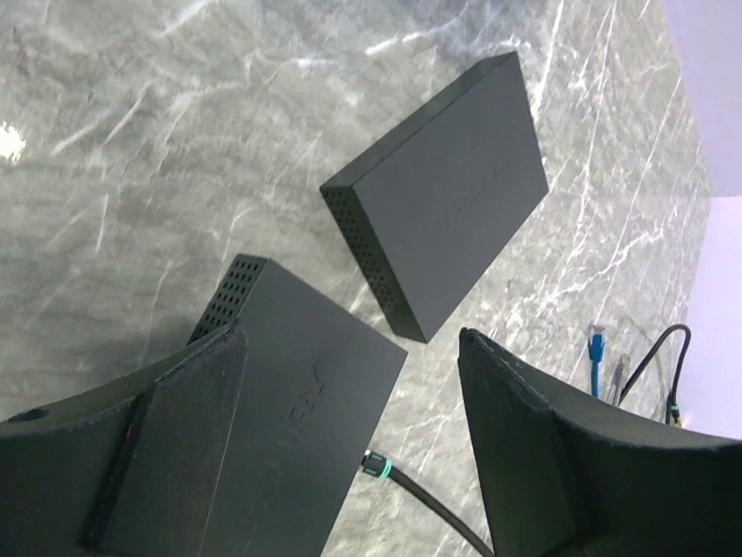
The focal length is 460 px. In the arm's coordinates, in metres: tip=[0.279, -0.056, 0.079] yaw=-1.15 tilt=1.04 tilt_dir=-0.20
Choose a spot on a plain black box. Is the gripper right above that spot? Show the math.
Plain black box: pixel (431, 202)
Going straight down, the gripper lands at: (278, 317)
Offset right in the picture ≈ 0.092 m
Offset up in the picture ≈ 0.050 m
Picture right, in the arm's axes = (cos(yaw), sin(yaw)) = (cos(-1.15), sin(-1.15)) = (0.408, -0.913)
Picture up, in the arm's axes = (-sin(yaw), cos(yaw)) = (0.913, 0.408)
Move = offset right * picture right + offset up * picture up = 0.092 * (0.408, -0.913) + 0.050 * (0.913, 0.408) = (0.083, -0.064) m
Goal = tip + move = (0.279, -0.056) + (0.083, -0.064) = (0.362, -0.120) m
Distance to move = sqrt(0.083^2 + (-0.064)^2) = 0.105 m
Lined up (within 0.02 m)? 0.105 >= 0.02, so no
